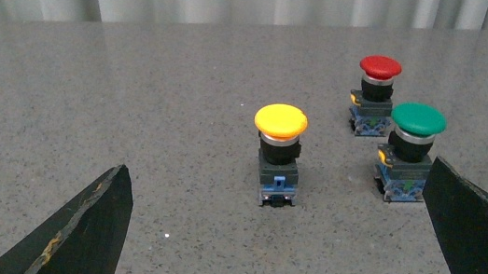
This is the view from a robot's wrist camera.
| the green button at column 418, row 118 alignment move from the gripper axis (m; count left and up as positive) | -0.119, -0.080 |
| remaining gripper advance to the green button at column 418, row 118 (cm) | 14.3 |
